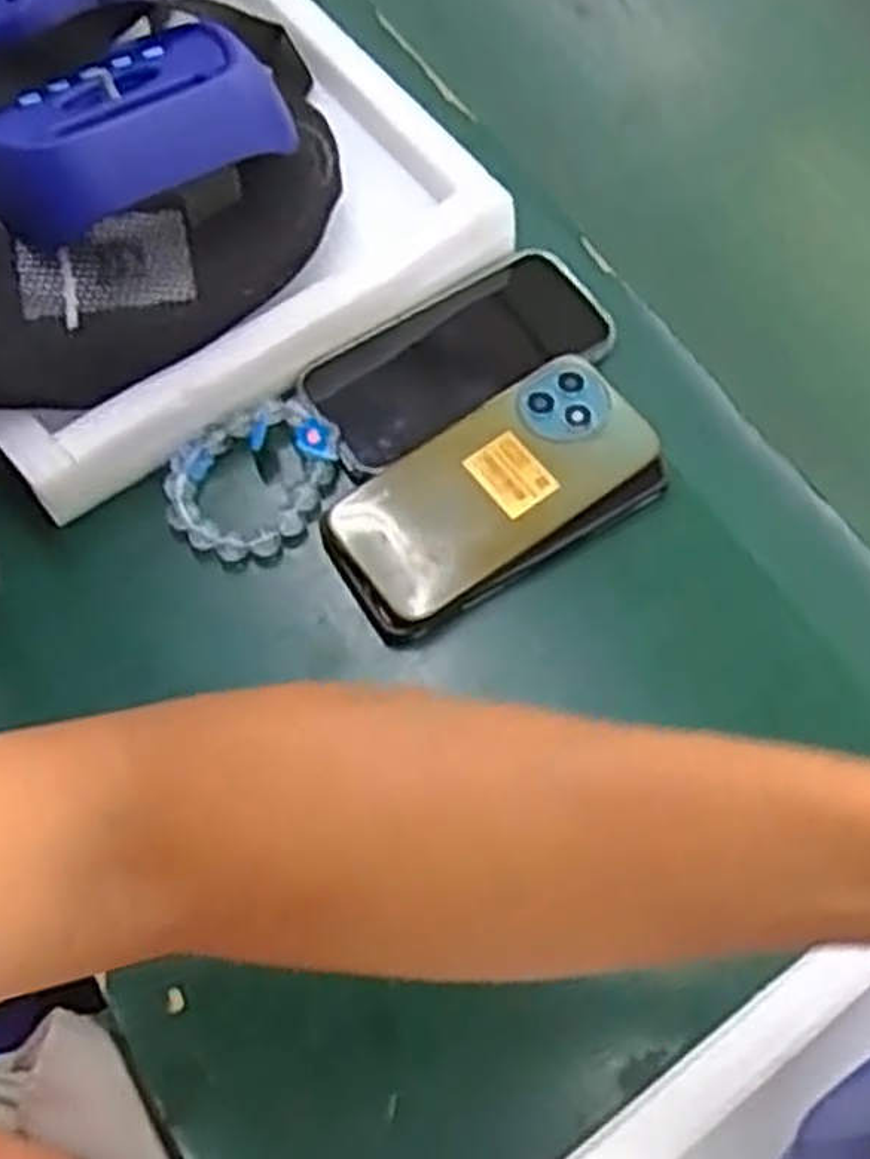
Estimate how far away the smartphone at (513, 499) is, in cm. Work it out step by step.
Edge pixels: (348, 584), (636, 409)
Real size across the line of sight ≈ 16.1 cm
Apparent size = sqrt((636 - 348)^2 + (584 - 409)^2) = 337 px
Focal length ≈ 1160 px
Depth = focal length * real size / apparent size = 1160 * 16.1 / 337 = 55.4 cm
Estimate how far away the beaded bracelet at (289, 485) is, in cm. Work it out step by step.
Edge pixels: (179, 538), (336, 430)
Real size across the line of sight ≈ 9.2 cm
Apparent size = sqrt((336 - 179)^2 + (538 - 430)^2) = 191 px
Depth = focal length * real size / apparent size = 1160 * 9.2 / 191 = 55.9 cm
